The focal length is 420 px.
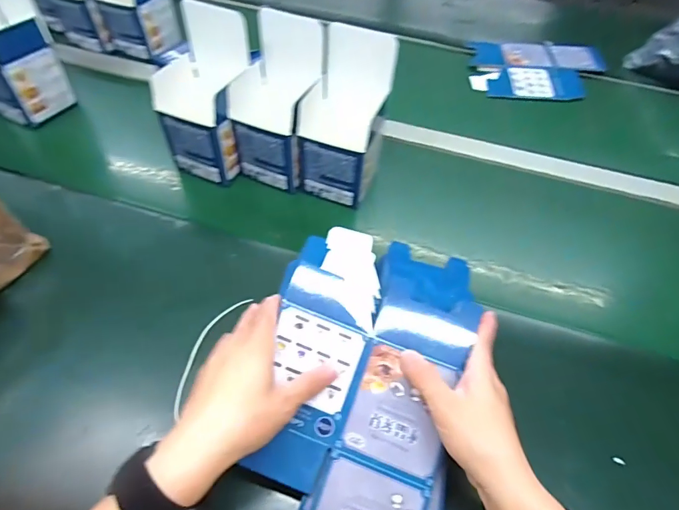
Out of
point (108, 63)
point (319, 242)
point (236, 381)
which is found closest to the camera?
point (236, 381)

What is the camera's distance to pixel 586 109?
682 mm

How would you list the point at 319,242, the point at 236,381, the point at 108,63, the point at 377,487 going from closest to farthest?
1. the point at 236,381
2. the point at 377,487
3. the point at 319,242
4. the point at 108,63

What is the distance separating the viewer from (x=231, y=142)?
1.662 feet

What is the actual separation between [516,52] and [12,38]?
2.460ft

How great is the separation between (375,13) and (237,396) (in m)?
0.79

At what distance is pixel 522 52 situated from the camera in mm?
726

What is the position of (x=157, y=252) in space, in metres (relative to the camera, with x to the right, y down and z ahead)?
(-0.211, -0.003, 0.484)

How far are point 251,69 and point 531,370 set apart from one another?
465 millimetres

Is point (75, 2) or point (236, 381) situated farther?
point (75, 2)

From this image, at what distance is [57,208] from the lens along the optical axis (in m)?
0.50

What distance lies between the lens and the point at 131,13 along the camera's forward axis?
631 millimetres

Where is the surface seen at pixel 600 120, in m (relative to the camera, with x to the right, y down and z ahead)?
(0.461, -0.237, 0.735)

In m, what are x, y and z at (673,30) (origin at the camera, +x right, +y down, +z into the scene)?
(0.551, -0.370, 0.686)

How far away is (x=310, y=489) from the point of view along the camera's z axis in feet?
1.04

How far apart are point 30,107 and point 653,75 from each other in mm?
983

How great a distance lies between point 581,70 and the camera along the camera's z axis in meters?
0.70

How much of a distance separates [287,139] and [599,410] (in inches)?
16.52

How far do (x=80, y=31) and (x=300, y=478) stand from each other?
74.8 cm

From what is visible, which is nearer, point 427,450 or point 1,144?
point 427,450

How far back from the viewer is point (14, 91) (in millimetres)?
538

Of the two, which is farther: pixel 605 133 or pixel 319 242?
pixel 605 133

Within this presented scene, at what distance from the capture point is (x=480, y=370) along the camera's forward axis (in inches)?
12.36
